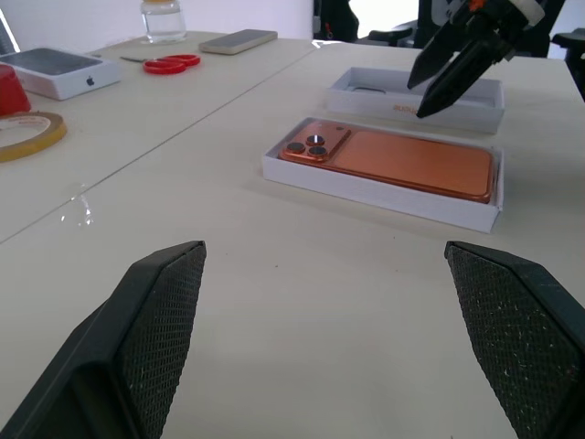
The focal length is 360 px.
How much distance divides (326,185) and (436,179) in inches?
3.02

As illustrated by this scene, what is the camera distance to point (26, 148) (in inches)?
13.00

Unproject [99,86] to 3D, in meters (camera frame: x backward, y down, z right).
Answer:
(-0.486, -0.184, -0.264)

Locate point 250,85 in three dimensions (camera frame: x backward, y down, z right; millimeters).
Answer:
(-476, -180, -55)

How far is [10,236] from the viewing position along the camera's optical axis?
0.24 meters

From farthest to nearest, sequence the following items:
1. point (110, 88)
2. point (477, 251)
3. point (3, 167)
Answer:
point (110, 88)
point (3, 167)
point (477, 251)

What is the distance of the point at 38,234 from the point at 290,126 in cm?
23.7

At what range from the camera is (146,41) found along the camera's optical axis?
2.317 ft

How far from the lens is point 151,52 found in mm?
655

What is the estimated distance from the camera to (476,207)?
227 millimetres

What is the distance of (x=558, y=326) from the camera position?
6.1cm

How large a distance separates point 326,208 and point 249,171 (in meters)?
0.08

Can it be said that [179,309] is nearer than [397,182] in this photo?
Yes

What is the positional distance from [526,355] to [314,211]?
19.2cm

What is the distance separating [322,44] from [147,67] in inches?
12.50

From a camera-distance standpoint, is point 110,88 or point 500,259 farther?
point 110,88

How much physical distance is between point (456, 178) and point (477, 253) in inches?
7.04

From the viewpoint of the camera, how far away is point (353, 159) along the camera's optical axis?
0.27 m

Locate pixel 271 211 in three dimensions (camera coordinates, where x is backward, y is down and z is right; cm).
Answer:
(-25.6, -0.7, -1.5)

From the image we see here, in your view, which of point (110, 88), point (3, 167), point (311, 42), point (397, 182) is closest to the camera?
point (397, 182)

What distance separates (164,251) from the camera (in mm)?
88

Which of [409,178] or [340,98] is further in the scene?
[340,98]

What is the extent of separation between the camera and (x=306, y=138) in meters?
0.30
